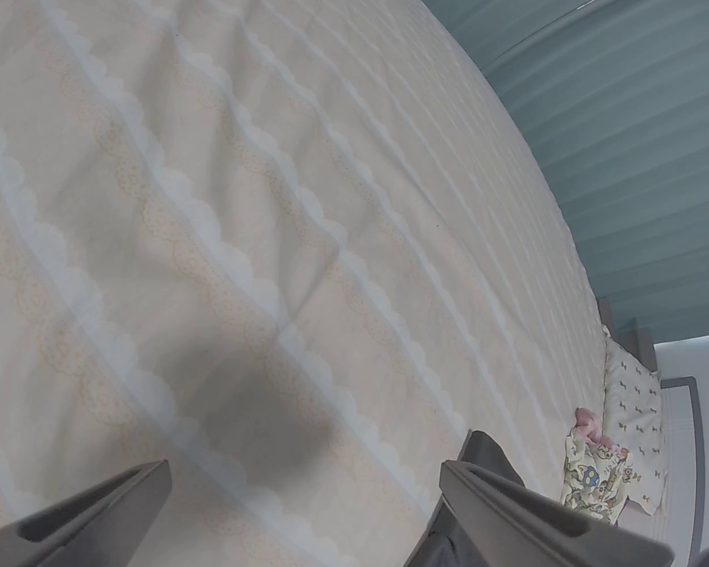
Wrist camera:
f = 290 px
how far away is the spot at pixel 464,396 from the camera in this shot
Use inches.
10.4

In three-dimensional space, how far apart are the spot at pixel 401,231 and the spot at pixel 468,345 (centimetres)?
13.1

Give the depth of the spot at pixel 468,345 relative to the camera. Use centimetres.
28.8

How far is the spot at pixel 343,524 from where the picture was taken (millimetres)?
149

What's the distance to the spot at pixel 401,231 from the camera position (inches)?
10.3

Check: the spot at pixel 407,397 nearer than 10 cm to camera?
no

